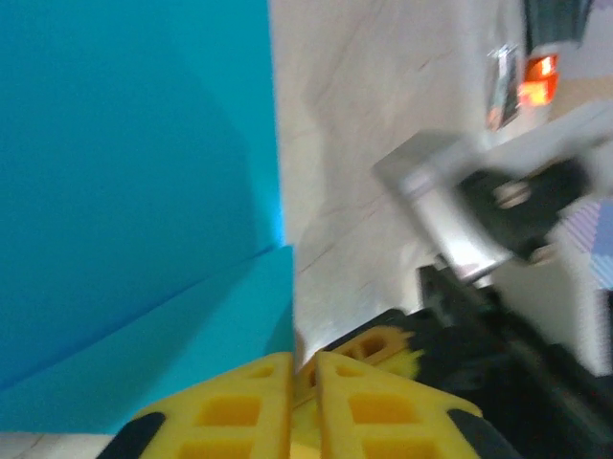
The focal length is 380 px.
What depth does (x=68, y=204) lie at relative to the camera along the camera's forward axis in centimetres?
7.9

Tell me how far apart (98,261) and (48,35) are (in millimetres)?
47

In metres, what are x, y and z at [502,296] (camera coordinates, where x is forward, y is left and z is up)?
(0.138, -0.074, -0.024)

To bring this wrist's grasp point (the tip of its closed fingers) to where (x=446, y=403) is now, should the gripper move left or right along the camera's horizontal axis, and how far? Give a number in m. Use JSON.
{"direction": "right", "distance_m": 0.025}

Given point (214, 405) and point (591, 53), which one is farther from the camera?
point (591, 53)

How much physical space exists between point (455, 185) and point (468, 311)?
58 millimetres

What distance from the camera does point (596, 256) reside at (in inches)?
22.97

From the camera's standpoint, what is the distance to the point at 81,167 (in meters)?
0.08

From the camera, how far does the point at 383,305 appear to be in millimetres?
205

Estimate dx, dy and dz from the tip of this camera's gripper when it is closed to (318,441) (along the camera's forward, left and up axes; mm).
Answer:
(24, -5, -31)

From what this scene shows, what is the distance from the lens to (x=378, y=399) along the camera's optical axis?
2.81 inches

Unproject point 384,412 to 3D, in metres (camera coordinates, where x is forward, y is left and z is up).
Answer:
(0.073, -0.016, -0.036)

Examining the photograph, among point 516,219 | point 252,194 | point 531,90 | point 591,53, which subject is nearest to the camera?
point 516,219

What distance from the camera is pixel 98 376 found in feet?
0.29

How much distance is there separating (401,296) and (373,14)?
149 mm

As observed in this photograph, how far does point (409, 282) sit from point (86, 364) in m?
0.18

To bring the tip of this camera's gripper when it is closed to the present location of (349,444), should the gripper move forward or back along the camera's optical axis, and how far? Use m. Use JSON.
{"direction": "back", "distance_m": 0.037}

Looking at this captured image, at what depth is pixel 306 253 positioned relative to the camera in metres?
0.15

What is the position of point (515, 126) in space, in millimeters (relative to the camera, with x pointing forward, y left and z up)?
(383, -220, 107)

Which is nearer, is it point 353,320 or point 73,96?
point 73,96

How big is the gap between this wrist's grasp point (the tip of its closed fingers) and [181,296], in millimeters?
39

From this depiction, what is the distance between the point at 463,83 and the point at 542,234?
18.6 centimetres

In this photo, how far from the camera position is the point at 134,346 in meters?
0.09

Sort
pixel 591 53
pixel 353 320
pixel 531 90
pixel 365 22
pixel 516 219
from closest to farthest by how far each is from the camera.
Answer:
1. pixel 516 219
2. pixel 365 22
3. pixel 353 320
4. pixel 531 90
5. pixel 591 53

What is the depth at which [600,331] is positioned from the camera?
0.10 m

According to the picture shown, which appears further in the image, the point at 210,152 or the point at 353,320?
the point at 353,320
